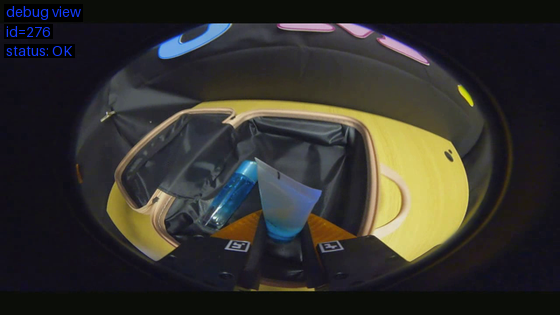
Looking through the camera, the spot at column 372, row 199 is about one hundred fifteen millimetres away.
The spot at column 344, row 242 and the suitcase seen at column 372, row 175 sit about one hundred millimetres from each other.
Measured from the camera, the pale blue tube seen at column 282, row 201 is ninety-eight millimetres away.
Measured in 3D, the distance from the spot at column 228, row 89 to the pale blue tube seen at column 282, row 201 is four hundred thirty-nine millimetres.
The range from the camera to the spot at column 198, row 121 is two hundred sixty-eight millimetres.
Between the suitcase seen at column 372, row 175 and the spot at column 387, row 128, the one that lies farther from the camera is the spot at column 387, row 128.
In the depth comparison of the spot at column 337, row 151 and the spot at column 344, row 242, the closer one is the spot at column 344, row 242.
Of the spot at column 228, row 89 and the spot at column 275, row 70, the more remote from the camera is the spot at column 228, row 89.
